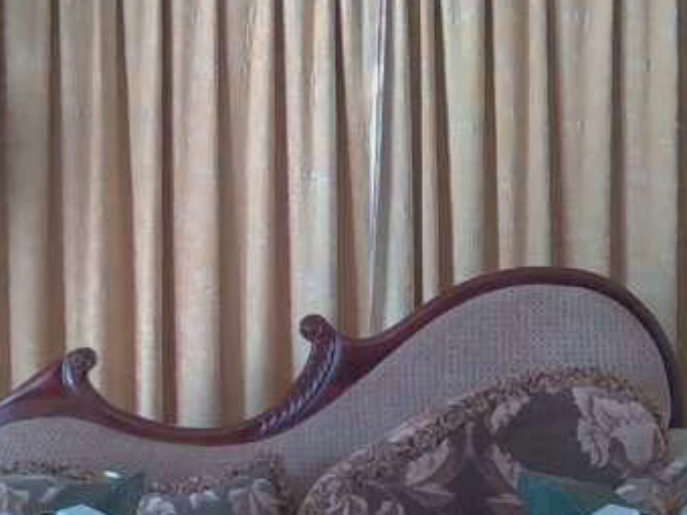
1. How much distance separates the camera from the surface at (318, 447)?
The camera is 173.6 centimetres from the surface at (318, 447).
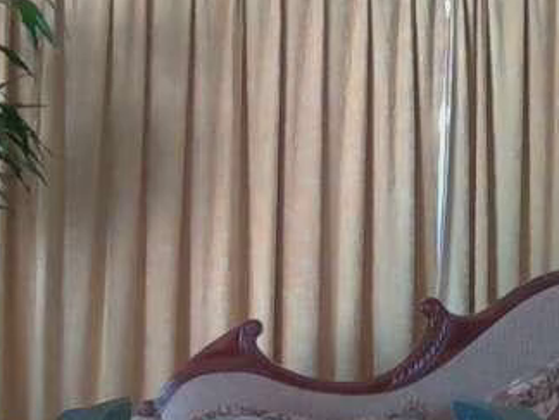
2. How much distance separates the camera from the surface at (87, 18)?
The camera is 273.3 centimetres from the surface at (87, 18).
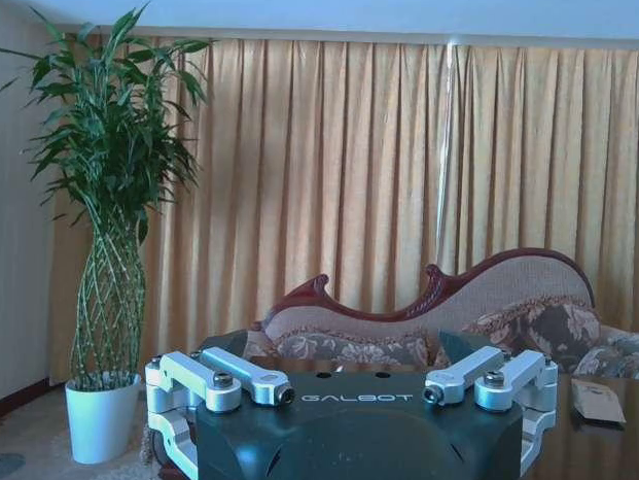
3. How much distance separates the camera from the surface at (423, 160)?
The camera is 256.5 centimetres from the surface at (423, 160).
